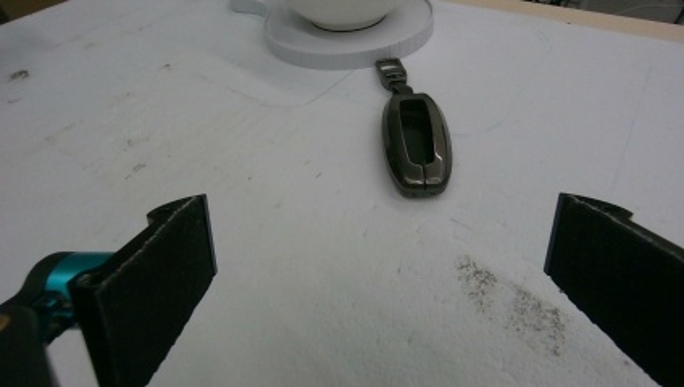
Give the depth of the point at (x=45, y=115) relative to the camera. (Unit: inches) Depth: 11 in.
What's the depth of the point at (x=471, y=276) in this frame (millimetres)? Roughly 165 mm.
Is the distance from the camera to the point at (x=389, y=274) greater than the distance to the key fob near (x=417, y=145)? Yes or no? no
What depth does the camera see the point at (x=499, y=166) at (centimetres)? Around 21 cm.
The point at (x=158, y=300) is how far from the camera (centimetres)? It's roughly 7 cm from the lens.
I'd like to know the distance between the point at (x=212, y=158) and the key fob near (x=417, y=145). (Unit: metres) Roughly 0.14 m in a straight line.
